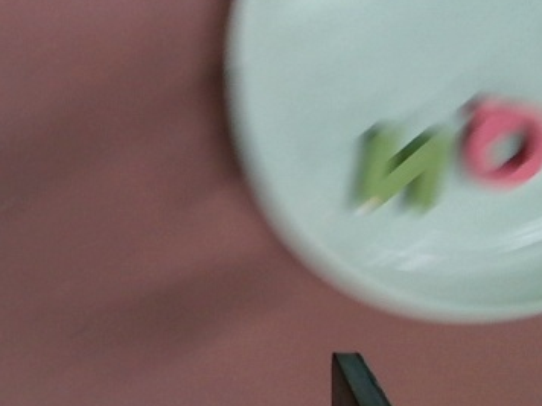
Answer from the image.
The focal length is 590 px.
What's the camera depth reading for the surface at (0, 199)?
21.0 cm
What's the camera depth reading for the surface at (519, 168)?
23.3 cm
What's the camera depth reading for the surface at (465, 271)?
24.6 cm
